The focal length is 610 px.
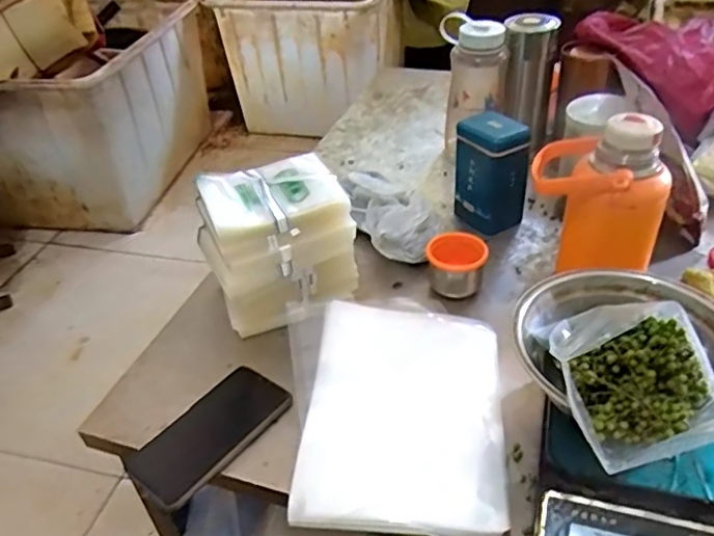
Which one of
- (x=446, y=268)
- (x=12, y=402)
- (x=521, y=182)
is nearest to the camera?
(x=446, y=268)

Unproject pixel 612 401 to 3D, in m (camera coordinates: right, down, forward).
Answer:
(0.175, 0.091, 0.415)

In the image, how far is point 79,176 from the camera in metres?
1.538

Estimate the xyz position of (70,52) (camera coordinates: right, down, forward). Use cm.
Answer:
(-64.1, -48.1, 135.8)

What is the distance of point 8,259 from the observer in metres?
1.545

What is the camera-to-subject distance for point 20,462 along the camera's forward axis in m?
1.070

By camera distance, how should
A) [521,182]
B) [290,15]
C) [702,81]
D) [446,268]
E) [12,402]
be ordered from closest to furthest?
[446,268]
[521,182]
[702,81]
[12,402]
[290,15]

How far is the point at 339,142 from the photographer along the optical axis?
1.063m

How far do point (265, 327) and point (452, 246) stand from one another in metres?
0.239

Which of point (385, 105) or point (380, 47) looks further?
point (380, 47)

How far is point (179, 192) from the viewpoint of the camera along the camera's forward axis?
5.845 ft

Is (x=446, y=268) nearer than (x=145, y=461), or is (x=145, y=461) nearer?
(x=145, y=461)

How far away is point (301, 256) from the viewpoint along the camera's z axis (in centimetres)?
64.8

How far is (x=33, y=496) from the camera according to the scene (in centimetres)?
102.0

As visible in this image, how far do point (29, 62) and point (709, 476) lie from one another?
155.5 centimetres

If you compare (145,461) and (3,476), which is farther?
(3,476)

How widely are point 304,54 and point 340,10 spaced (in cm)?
18.9

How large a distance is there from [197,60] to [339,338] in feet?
5.793

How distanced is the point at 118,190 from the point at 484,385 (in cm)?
125.8

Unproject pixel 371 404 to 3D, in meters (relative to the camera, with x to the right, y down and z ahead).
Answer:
(0.014, 0.133, 0.593)

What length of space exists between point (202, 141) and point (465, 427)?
5.650 ft

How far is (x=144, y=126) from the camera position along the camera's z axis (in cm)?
159.5

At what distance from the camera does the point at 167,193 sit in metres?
1.779
